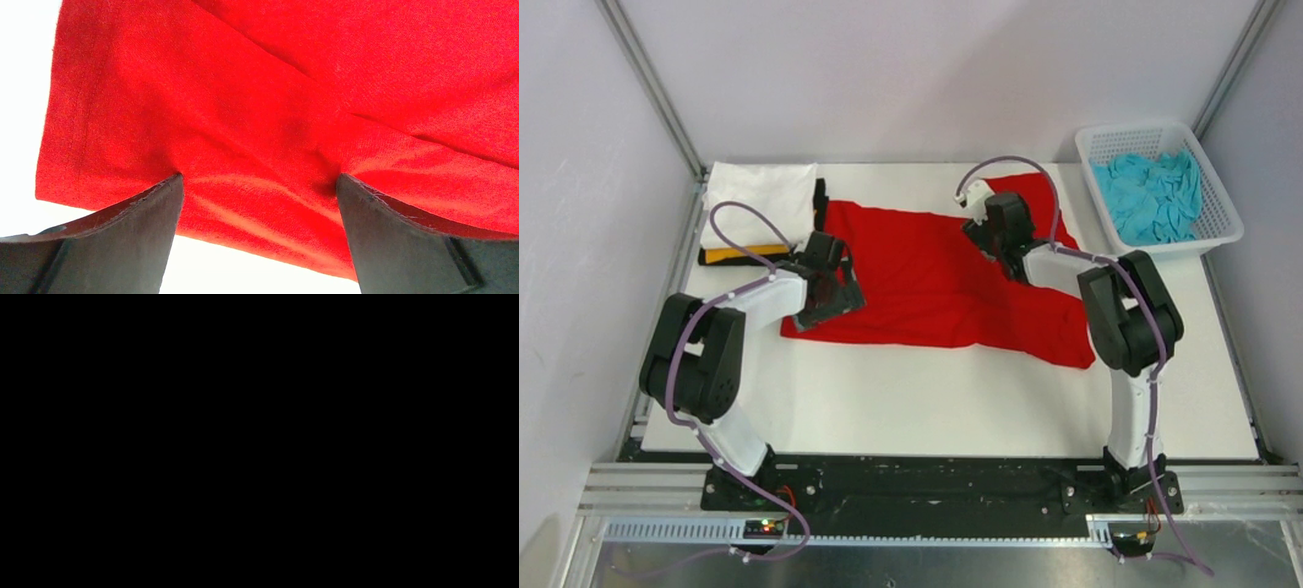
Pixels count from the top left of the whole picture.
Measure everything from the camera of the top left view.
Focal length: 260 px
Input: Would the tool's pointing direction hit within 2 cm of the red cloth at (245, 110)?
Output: no
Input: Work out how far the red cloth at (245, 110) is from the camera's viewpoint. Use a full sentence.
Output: The camera is separated from the red cloth at (245, 110) by 13.8 cm.
